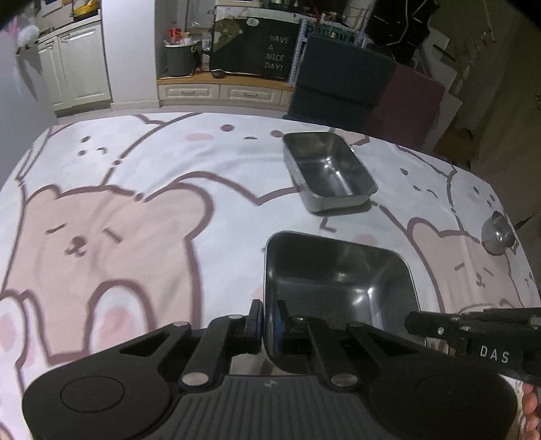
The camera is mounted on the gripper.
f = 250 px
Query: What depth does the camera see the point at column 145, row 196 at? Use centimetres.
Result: 30.3 cm, roughly.
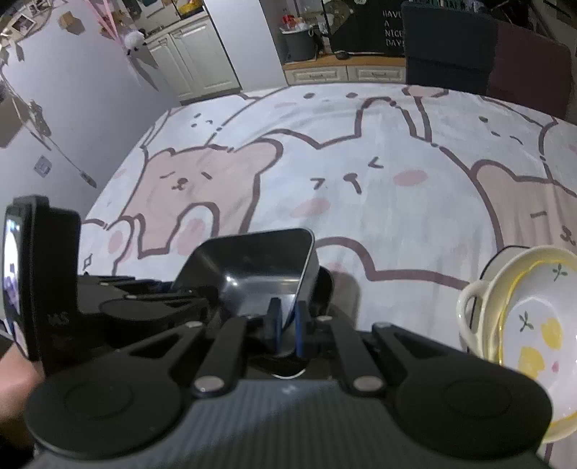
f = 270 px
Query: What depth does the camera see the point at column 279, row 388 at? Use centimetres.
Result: 5.5 cm, roughly.
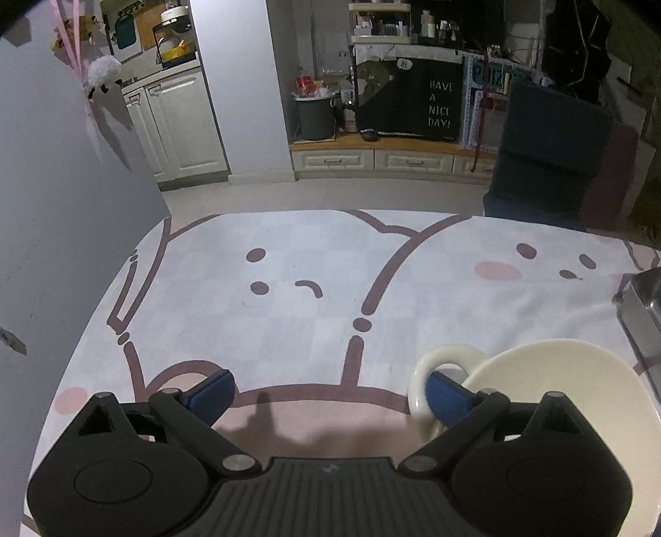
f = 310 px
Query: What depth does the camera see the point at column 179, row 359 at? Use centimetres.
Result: 22.7 cm, roughly.
